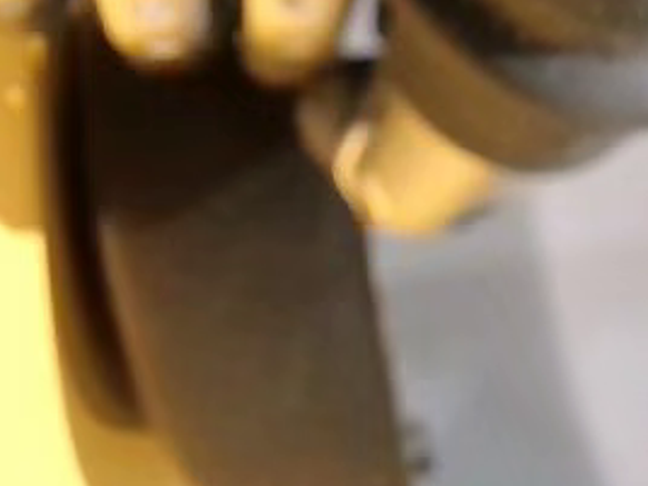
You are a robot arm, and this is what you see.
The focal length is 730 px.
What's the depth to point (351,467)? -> approximately 6.3 inches
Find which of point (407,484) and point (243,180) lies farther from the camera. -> point (407,484)
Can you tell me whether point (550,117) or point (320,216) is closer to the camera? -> point (550,117)
